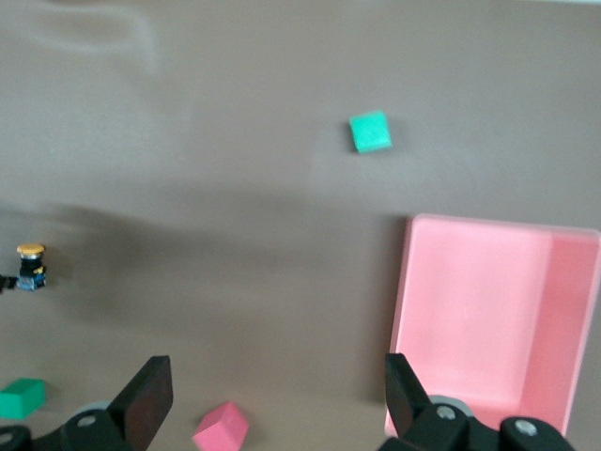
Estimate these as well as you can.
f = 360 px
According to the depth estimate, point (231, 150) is 60 centimeters from the camera.
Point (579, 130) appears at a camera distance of 53 centimeters.
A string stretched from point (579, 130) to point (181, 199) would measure 63 centimeters.
